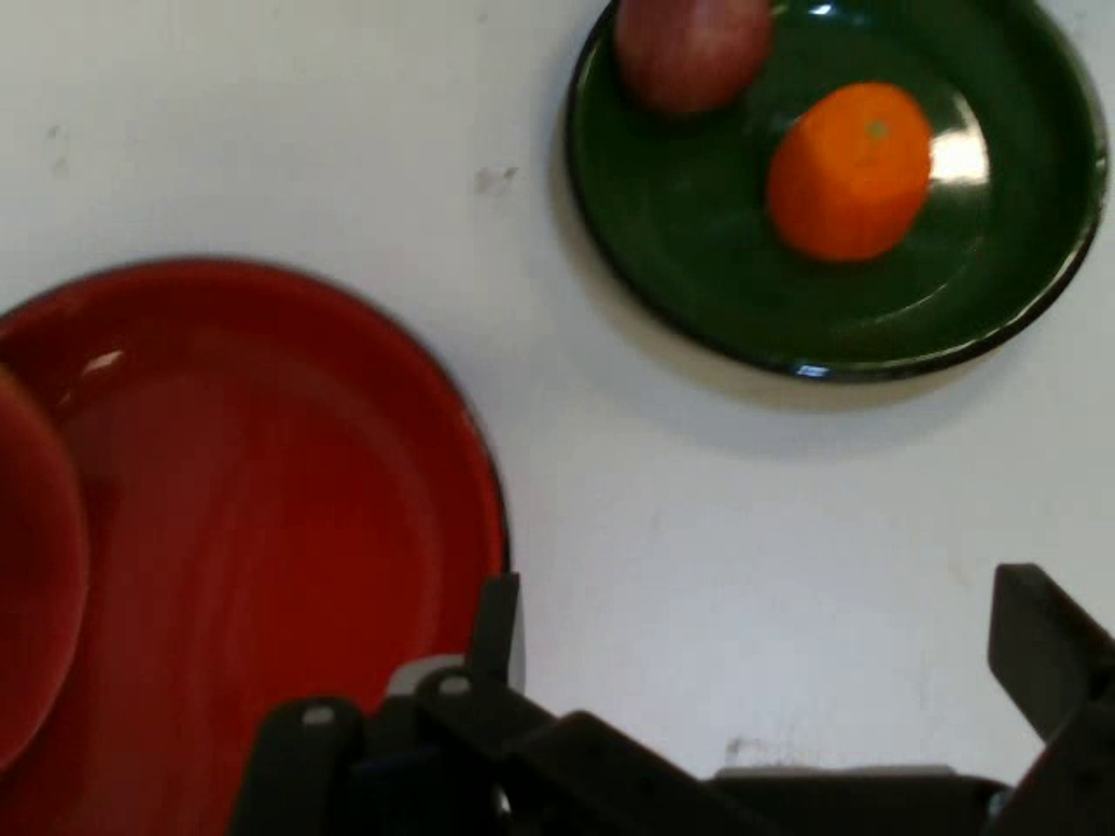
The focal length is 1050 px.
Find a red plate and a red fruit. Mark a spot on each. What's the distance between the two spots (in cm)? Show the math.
Red plate: at (262, 540), depth ≈ 41.1 cm
Red fruit: at (690, 49), depth ≈ 43.1 cm
Offset in the image plane ≈ 26.0 cm
Depth offset = 43.1 - 41.1 = 2.0 cm
Straight-line distance = sqrt(offset in the image plane^2 + depth offset^2) = sqrt(26.0^2 + 2.0^2) = 26.1 cm
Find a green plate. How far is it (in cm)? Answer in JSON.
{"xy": [699, 262], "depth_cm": 45.2}
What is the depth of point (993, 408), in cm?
43.2
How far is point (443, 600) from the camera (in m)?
0.398
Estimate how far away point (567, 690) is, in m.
0.394
